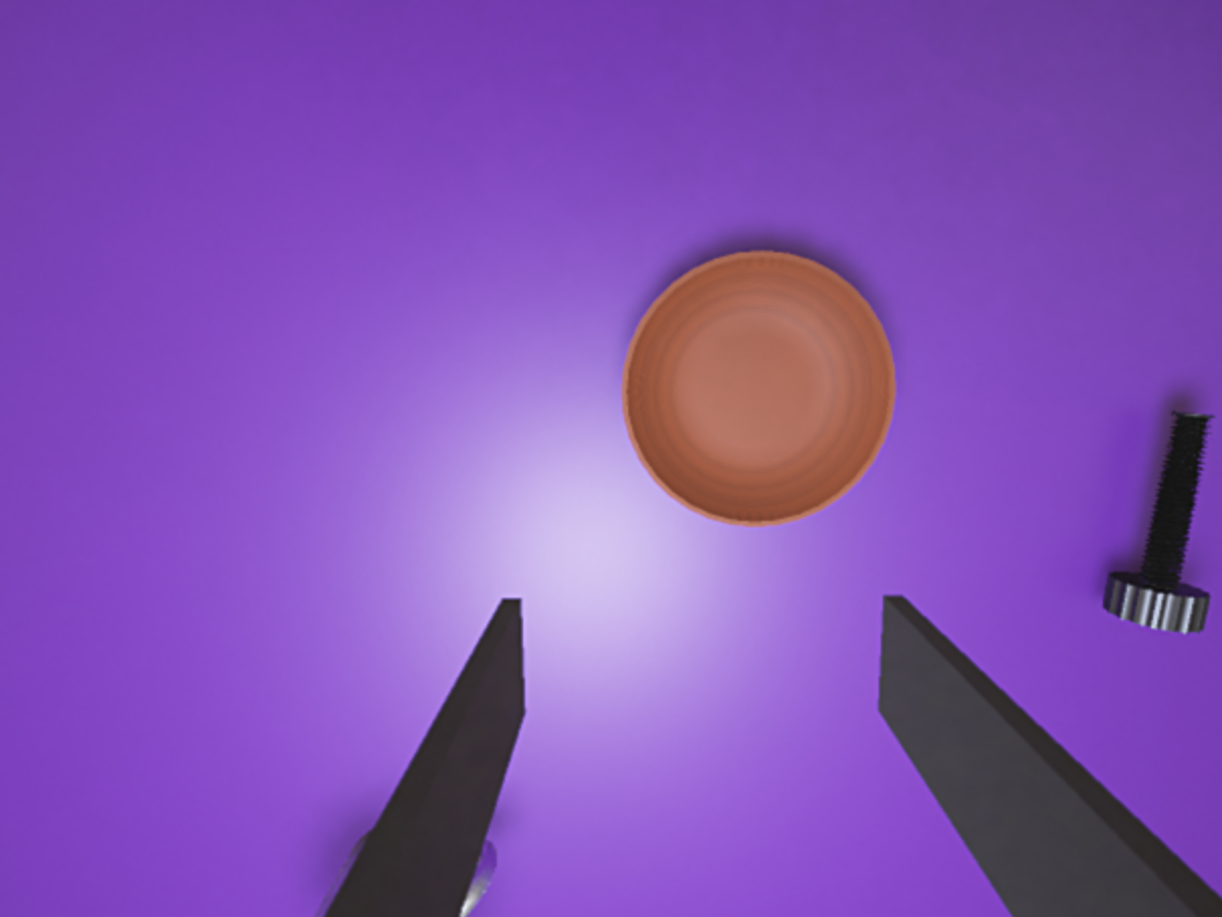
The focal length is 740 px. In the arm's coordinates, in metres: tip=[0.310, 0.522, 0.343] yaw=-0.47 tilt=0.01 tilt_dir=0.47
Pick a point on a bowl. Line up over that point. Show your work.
Bowl: pixel (758, 388)
Going straight down, the gripper lands at: (657, 449)
Gap right in the image ≈ 0.057 m
Gap up in the image ≈ 0.031 m
Image right, in the arm's axes = (cos(yaw), sin(yaw)) = (cos(-0.47), sin(-0.47)) = (0.892, -0.453)
Image up, in the arm's axes = (-sin(yaw), cos(yaw)) = (0.453, 0.892)
Move = gap right * image right + gap up * image up = 0.057 * (0.892, -0.453) + 0.031 * (0.453, 0.892) = (0.065, 0.002) m
New position = tip + move = (0.310, 0.522) + (0.065, 0.002) = (0.375, 0.524) m
Length of the move = sqrt(0.065^2 + 0.002^2) = 0.065 m
Lined up before moving (within 0.02 m)? 0.065 >= 0.02, so no
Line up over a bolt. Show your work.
Bolt: pixel (1168, 542)
Going straight down, the gripper lands at: (657, 449)
Gap right in the image ≈ 0.279 m
Gap up in the image ≈ -0.052 m
Image right, in the arm's axes = (cos(yaw), sin(yaw)) = (cos(-0.47), sin(-0.47)) = (0.892, -0.453)
Image up, in the arm's axes = (-sin(yaw), cos(yaw)) = (0.453, 0.892)
Move = gap right * image right + gap up * image up = 0.279 * (0.892, -0.453) + (-0.052) * (0.453, 0.892) = (0.225, -0.173) m
New position = tip + move = (0.310, 0.522) + (0.225, -0.173) = (0.535, 0.349) m
Length of the move = sqrt(0.225^2 + (-0.173)^2) = 0.284 m
Lined up before moving (within 0.02 m)? 0.284 >= 0.02, so no
